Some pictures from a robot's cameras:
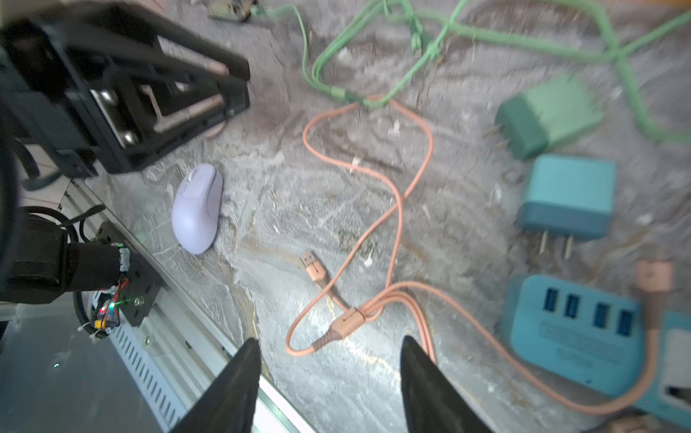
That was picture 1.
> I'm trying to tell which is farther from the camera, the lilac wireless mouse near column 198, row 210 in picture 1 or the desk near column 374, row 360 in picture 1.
lilac wireless mouse
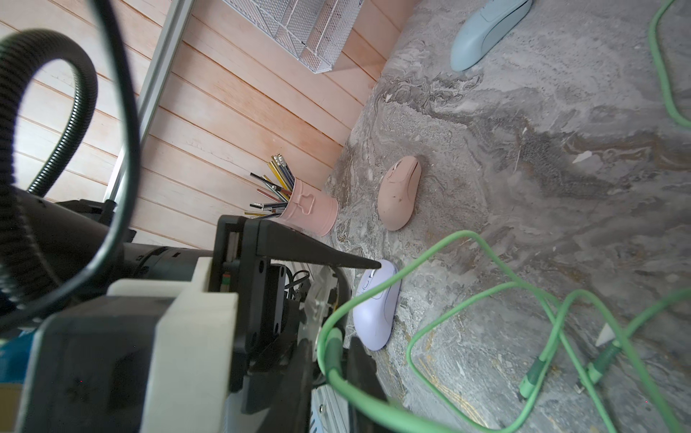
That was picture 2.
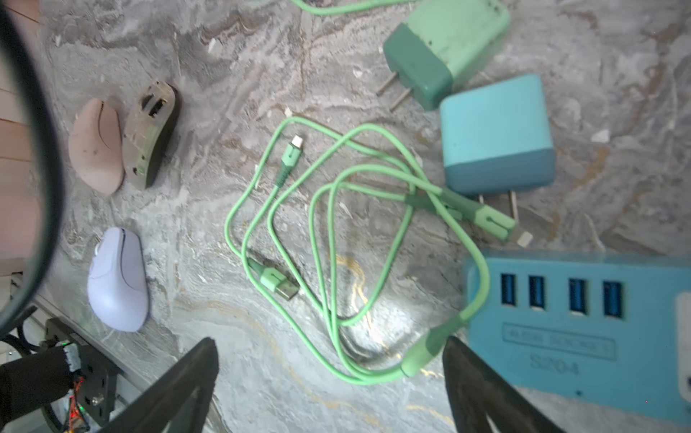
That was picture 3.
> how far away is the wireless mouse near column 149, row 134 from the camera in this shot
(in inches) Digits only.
9.6
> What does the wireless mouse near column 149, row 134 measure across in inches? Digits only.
1.9
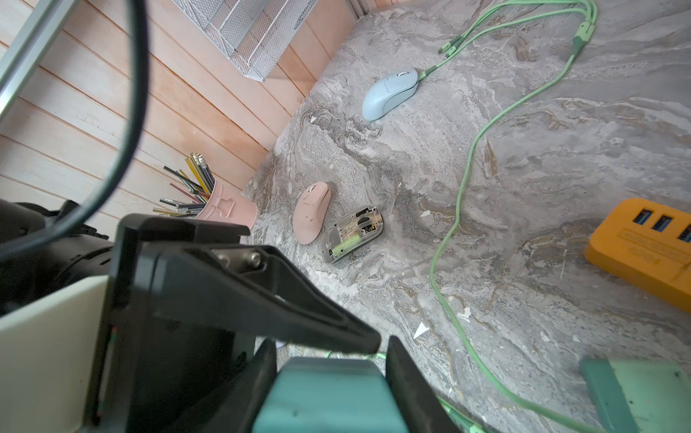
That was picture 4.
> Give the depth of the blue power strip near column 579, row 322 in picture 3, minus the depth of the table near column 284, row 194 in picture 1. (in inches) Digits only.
-7.5
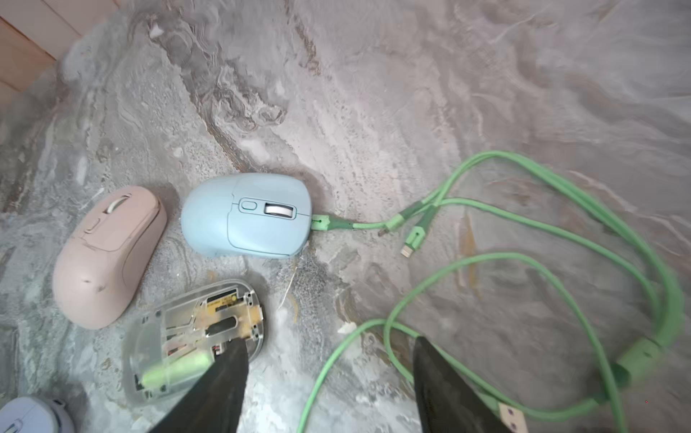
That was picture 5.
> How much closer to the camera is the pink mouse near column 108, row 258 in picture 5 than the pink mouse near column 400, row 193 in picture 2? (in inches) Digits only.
6.5
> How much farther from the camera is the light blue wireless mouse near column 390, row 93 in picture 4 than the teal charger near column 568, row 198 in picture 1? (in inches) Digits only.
10.0
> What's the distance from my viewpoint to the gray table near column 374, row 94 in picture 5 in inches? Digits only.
8.4
